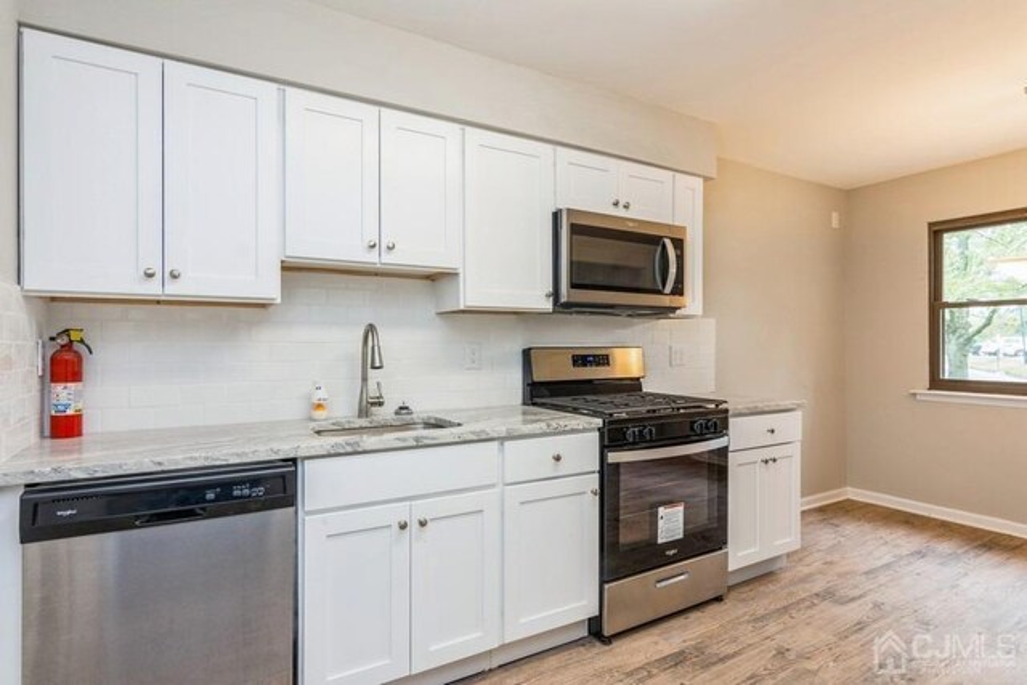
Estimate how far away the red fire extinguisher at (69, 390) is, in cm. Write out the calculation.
Endpoints: (73, 328), (61, 439)
Actual size ≈ 36.2 cm
Size in pixels = √((73 - 61)² + (439 - 328)²) = 112 px
Focal length ≈ 570 px
Depth = focal length · actual size / size in pixels = 570 · 36.2 / 112 = 184.2 cm
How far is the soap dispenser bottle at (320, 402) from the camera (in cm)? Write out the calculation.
Endpoints: (319, 384), (318, 420)
Actual size ≈ 14.8 cm
Size in pixels = √((319 - 318)² + (420 - 384)²) = 36 px
Depth = focal length · actual size / size in pixels = 570 · 14.8 / 36 = 234.3 cm
